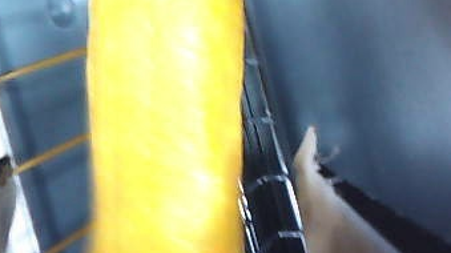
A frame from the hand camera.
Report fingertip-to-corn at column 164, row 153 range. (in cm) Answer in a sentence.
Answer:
The corn at column 164, row 153 is 2 centimetres away.
